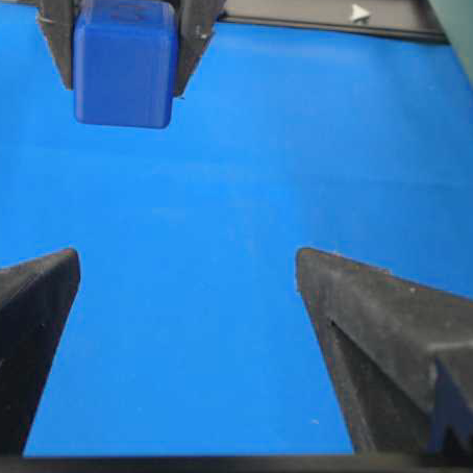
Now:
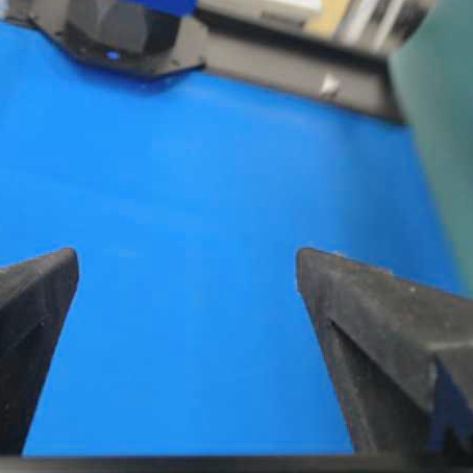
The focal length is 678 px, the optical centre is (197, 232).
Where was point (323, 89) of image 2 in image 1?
[352, 19]
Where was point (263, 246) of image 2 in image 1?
[308, 189]
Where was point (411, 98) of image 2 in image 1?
[448, 13]
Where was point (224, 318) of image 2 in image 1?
[276, 266]
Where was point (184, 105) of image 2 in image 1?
[210, 58]
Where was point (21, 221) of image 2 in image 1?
[58, 198]
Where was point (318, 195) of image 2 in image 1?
[360, 128]
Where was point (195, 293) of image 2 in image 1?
[243, 245]
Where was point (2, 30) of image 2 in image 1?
[17, 12]
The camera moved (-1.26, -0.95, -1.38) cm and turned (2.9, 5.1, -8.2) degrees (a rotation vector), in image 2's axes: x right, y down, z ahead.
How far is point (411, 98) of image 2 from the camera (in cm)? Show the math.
In image 1: (448, 13)
Lens distortion: small
With the camera's turn undone = (448, 13) rotated by (-2.9, -5.1, 8.2) degrees = (403, 88)
Disparity in y = 88 - 98 = -10 px
Pixels from centre = 88 - 232 = -144 px
Depth = (focal length · move down - pixels from centre · move ahead) / disparity = (678 · (-0.95) - (-144) · (-1.38)) / (-10) = (-644.1 - 198.72) / (-10) = -842.82 / (-10) = 84.3 cm
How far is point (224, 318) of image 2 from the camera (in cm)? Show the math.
In image 1: (276, 266)
Lens distortion: small
With the camera's turn undone = (276, 266) rotated by (-2.9, -5.1, 8.2) degrees = (208, 307)
Disparity in x = 208 - 224 = -16 px
Pixels from centre = 208 - 197 = 11 px
Depth = (focal length · move right - pixels from centre · move ahead) / disparity = (678 · (-1.26) - 11 · (-1.38)) / (-16) = (-854.28 - (-15.18)) / (-16) = -839.1 / (-16) = 52.4 cm
